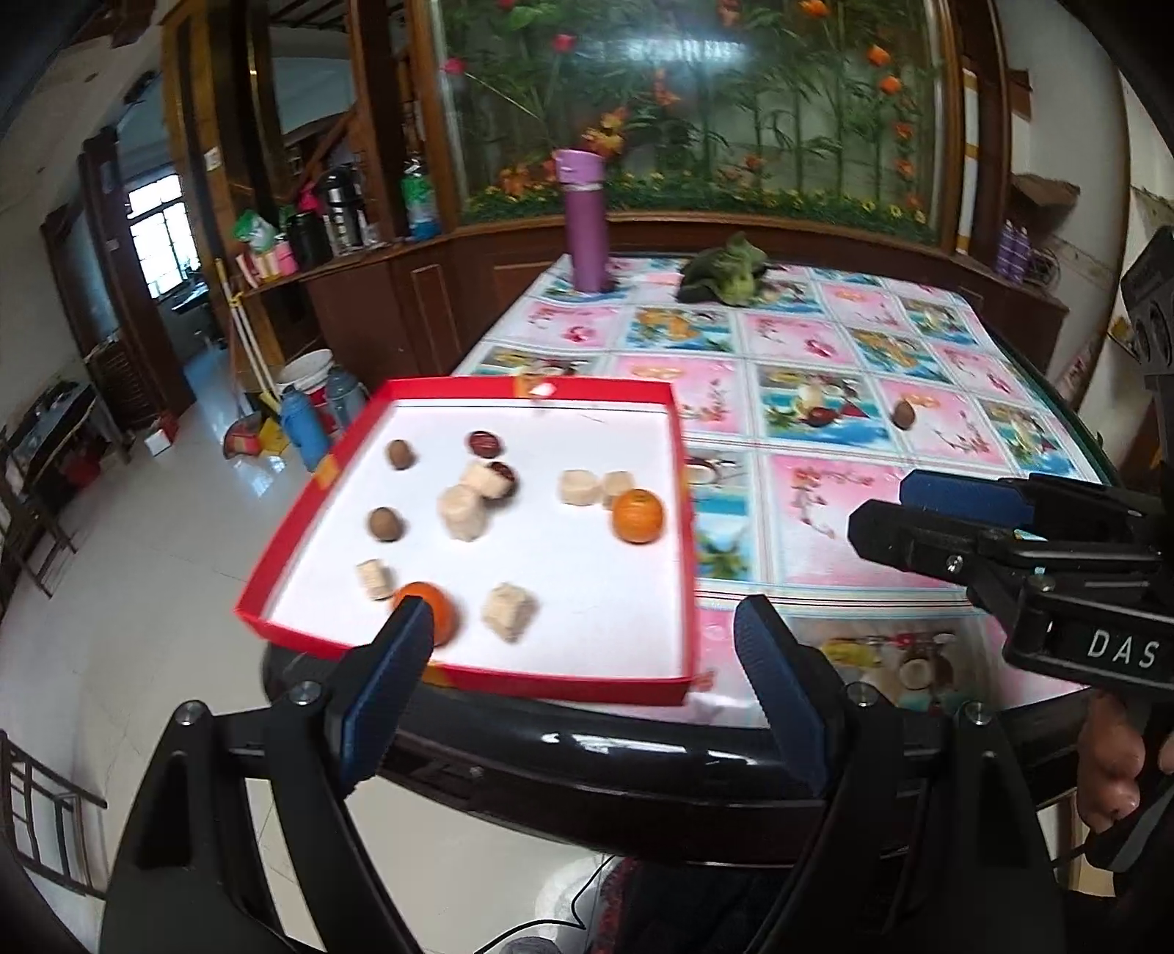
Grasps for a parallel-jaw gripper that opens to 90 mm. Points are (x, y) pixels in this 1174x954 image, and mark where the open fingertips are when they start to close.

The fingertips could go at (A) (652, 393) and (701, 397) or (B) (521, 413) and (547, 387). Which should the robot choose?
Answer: B

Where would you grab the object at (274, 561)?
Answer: [[649, 483], [712, 487]]

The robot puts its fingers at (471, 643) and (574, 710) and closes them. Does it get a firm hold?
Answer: No

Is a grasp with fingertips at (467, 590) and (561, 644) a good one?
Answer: Yes

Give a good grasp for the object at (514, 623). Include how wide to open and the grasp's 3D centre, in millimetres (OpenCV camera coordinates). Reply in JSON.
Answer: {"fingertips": [[477, 603], [542, 633]], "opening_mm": 40, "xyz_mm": [-37, 68, 220]}

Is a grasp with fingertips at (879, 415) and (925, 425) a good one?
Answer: Yes

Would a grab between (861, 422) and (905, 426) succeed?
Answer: No

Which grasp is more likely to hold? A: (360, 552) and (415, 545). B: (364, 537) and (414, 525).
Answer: B

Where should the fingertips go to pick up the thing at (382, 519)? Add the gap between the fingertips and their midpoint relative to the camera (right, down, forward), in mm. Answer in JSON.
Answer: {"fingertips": [[354, 546], [423, 519]], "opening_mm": 50, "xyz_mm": [-124, 31, 269]}

